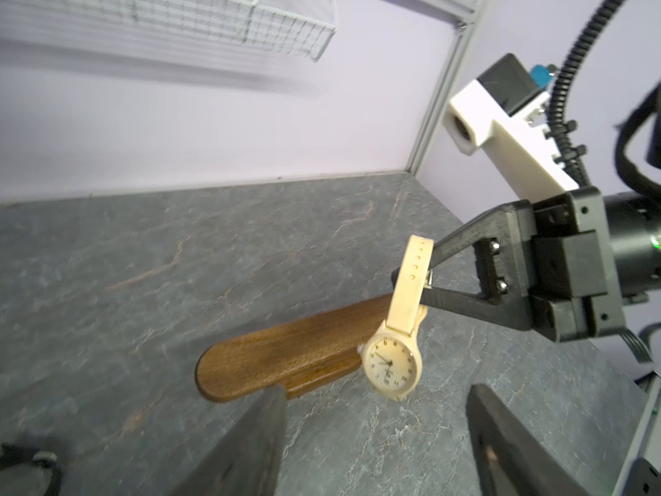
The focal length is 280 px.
2.9 inches forward along the gripper axis — would that still leave it short of the stand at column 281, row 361?
yes
left or right for the stand
Hmm, left.
gripper pushed 0.98 inches where it points... still short of the cream watch?
yes
Which direction, left or right, aligns the end effector with the cream watch?
Right for the cream watch.
